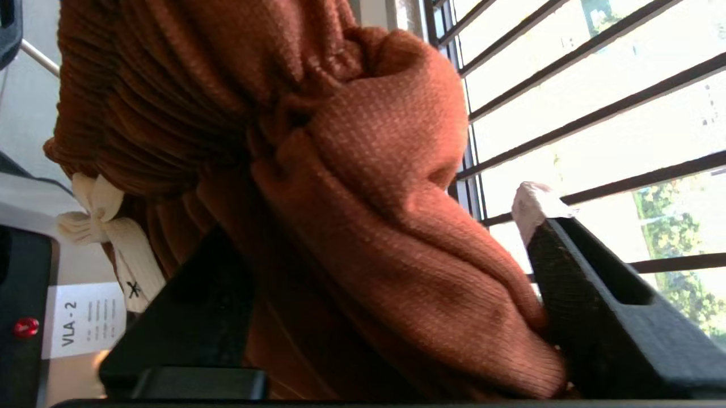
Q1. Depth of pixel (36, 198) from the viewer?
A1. Pixel (36, 198) sits about 23.2 inches away.

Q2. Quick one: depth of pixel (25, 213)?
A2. It's about 22.5 inches away.

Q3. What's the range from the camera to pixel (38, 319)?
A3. Close to 20.9 inches.

